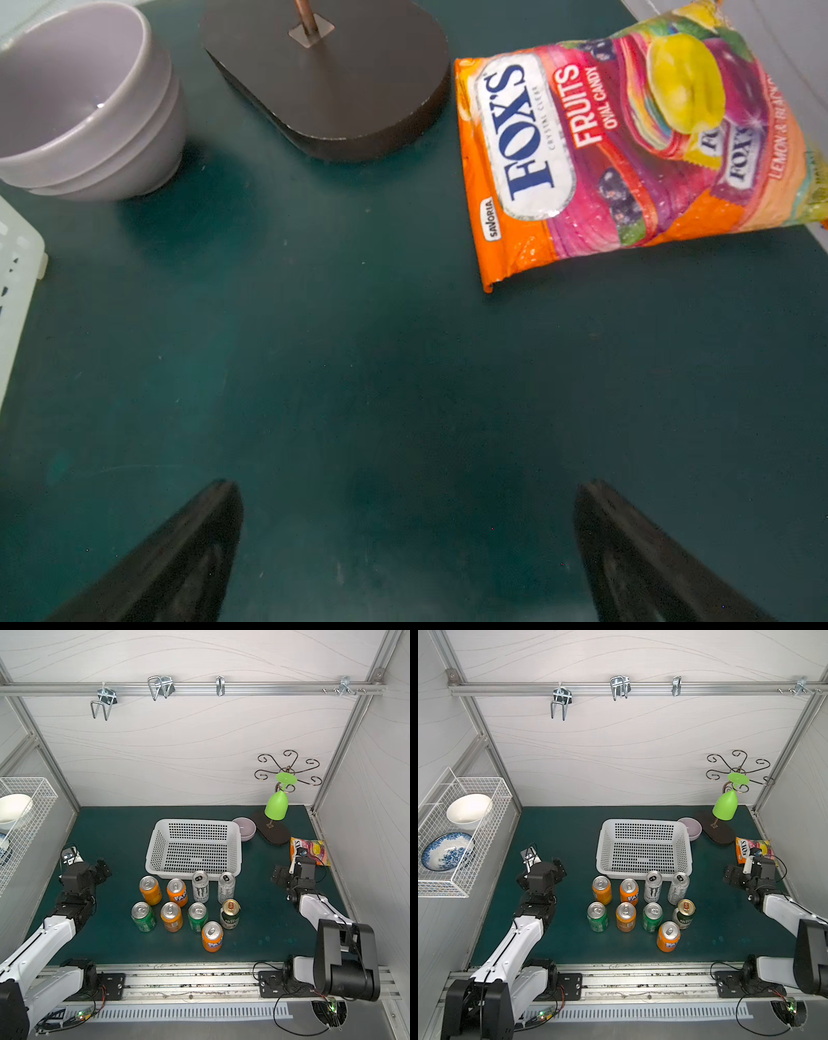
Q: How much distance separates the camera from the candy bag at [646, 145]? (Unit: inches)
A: 6.6
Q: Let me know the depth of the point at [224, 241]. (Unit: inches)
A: 8.3
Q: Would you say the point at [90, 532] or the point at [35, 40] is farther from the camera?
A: point at [35, 40]
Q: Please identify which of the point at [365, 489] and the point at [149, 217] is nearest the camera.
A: point at [365, 489]
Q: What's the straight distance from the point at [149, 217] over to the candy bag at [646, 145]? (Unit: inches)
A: 11.5
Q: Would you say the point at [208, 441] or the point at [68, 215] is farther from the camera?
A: point at [68, 215]
